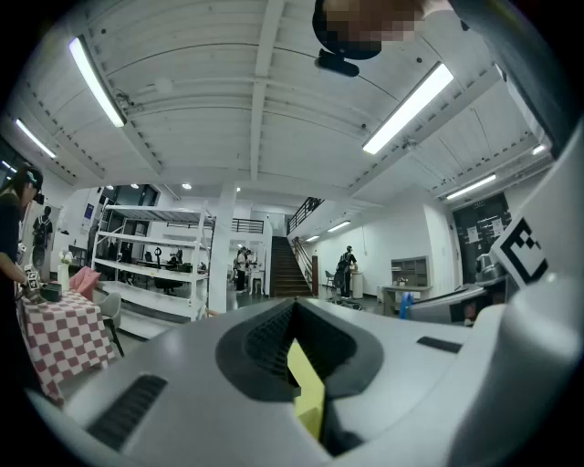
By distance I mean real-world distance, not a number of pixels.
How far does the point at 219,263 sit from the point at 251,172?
154.8cm

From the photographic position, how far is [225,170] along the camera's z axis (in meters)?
2.225

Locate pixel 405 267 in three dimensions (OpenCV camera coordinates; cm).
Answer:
(247.4, 74.5, 247.0)

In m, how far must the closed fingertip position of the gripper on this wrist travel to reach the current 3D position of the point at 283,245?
4.912

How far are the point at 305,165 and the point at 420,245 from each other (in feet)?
9.318

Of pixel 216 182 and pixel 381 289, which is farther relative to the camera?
pixel 381 289

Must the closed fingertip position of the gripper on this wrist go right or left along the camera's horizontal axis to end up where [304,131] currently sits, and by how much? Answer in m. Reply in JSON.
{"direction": "right", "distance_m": 0.146}

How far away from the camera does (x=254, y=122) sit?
49.25 inches

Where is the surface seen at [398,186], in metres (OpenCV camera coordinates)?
(2.338, -1.049, 2.516)

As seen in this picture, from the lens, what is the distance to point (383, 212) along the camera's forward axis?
3.229m

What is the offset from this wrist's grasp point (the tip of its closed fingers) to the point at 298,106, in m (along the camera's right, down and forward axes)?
(0.062, -1.479, 1.096)

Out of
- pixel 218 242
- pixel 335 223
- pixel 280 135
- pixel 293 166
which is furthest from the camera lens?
pixel 335 223

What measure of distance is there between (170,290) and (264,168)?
3.280 m

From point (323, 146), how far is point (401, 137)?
114.8cm

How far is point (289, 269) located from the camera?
4.552m

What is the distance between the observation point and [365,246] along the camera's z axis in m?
3.806

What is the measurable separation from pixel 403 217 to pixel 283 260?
375.3 cm

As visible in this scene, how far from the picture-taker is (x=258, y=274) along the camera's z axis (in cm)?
425.9

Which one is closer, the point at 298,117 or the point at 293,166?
the point at 298,117

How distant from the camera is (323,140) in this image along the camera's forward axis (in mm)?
1677

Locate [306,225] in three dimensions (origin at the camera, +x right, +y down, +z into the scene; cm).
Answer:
(48.2, -28.6, 483.3)

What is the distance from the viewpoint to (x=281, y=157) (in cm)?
203.4

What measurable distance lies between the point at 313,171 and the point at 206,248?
7.171ft

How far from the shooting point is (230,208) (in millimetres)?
2152

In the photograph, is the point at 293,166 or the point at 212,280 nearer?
the point at 212,280

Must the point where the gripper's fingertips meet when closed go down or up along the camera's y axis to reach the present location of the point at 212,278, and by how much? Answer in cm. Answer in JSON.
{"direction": "down", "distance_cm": 61.3}

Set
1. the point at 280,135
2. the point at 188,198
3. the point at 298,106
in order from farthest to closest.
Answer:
the point at 188,198
the point at 280,135
the point at 298,106
